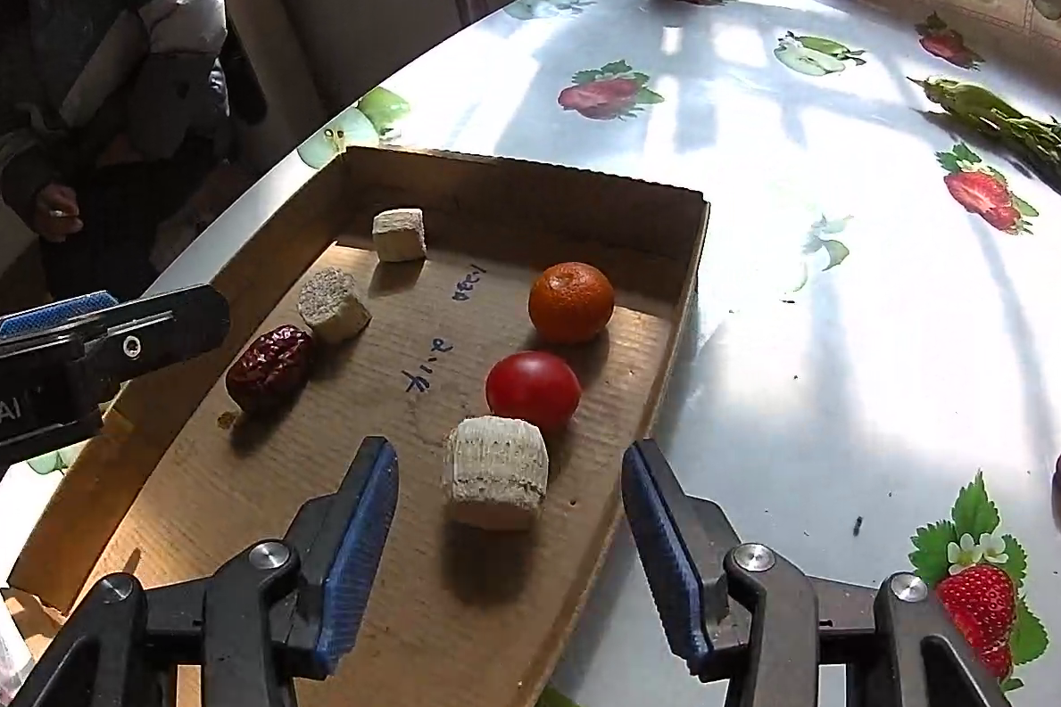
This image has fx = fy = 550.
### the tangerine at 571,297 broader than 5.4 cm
No.

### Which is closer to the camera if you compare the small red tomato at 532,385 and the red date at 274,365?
The small red tomato.

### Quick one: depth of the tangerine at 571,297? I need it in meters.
~0.205 m.

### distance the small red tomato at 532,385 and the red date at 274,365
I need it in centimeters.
~11.3 cm.

